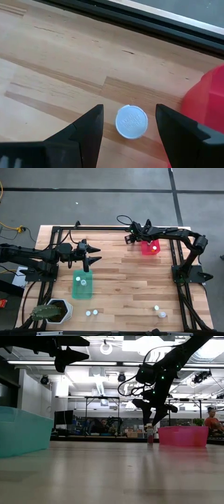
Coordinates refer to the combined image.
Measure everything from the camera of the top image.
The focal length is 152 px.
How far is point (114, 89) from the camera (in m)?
0.188
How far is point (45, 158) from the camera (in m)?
0.036
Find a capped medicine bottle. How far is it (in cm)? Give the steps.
Location: (130, 122)
Opposite edges: (131, 105), (131, 139)
Size in the image = 139 - 105 = 34 px
Real size ~ 2.6 cm
Distance = focal length * real size / size in the image = 152 * 2.6 / 34 = 11.6 cm
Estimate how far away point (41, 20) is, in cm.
21.0
